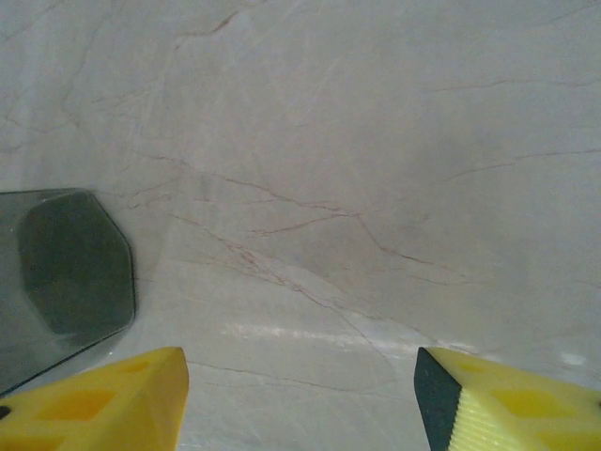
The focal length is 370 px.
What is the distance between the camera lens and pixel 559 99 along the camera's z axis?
106 mm

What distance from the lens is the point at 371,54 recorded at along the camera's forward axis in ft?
0.403

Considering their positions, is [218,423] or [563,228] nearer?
[563,228]

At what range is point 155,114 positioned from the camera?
158 millimetres

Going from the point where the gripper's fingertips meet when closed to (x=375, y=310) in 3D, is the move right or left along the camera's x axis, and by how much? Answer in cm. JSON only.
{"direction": "right", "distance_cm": 2.7}

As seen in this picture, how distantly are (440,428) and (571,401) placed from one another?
0.085 feet

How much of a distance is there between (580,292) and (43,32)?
9.63 inches

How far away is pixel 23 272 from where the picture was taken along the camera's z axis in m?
0.131

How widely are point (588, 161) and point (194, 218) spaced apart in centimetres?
13.9

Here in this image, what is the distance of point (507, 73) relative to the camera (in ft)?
0.359

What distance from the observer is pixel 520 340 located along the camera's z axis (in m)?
0.118

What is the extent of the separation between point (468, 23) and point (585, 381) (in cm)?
11.6

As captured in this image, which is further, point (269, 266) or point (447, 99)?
point (269, 266)

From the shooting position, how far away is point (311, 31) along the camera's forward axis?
0.129m

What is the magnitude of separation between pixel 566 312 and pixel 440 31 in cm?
9.5

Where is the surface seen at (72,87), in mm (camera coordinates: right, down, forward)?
(-106, -66, 174)

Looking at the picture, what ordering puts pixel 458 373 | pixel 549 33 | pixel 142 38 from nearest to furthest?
pixel 458 373 → pixel 549 33 → pixel 142 38

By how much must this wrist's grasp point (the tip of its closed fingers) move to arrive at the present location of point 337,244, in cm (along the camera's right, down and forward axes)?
(1.4, -2.8, 4.4)

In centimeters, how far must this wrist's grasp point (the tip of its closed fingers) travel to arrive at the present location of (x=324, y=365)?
5.7

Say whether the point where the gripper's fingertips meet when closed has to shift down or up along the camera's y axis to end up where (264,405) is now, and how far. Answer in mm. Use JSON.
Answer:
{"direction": "down", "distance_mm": 42}

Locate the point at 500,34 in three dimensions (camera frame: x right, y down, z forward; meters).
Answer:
(0.061, -0.057, 0.109)

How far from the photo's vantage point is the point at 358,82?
0.126 meters

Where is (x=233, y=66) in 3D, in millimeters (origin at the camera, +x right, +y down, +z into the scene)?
(-24, -62, 142)

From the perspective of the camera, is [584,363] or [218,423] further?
[218,423]

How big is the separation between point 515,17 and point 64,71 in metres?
0.187

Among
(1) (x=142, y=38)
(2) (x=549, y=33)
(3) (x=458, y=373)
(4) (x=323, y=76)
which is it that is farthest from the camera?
(1) (x=142, y=38)

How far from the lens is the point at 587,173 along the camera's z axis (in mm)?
106
